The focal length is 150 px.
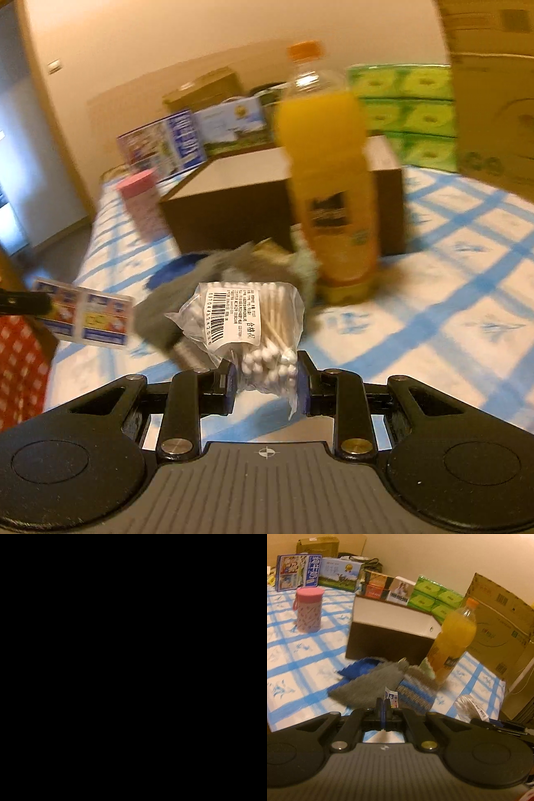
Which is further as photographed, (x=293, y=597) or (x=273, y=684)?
(x=293, y=597)

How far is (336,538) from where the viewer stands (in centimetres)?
105.8

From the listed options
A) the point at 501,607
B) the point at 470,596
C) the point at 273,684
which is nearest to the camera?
the point at 273,684

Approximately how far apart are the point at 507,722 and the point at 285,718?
430mm

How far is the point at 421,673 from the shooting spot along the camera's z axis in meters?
0.364

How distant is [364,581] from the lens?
84.3 cm

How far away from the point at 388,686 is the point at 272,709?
0.837 feet

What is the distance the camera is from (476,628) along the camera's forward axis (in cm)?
34.5

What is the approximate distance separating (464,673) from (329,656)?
511 millimetres

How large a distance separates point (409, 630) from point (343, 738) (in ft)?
2.136

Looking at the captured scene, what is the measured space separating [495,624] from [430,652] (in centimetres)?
47.4

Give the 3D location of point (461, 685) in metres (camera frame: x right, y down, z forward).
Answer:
(0.223, 0.065, 0.525)

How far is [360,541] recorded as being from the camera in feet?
4.665

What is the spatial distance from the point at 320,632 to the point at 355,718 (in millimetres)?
461

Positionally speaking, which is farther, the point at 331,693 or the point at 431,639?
the point at 431,639

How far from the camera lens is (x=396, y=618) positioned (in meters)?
0.617

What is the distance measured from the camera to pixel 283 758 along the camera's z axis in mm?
38

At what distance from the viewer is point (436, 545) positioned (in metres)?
1.059

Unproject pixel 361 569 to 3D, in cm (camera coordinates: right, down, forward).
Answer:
(-23.2, -62.1, 79.7)

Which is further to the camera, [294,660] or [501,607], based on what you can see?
[501,607]

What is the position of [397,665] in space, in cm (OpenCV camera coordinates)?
(-0.7, -0.6, 37.1)

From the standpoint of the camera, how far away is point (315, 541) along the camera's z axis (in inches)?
35.95

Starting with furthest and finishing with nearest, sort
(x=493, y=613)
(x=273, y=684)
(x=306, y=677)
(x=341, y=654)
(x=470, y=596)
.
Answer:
1. (x=470, y=596)
2. (x=493, y=613)
3. (x=341, y=654)
4. (x=306, y=677)
5. (x=273, y=684)
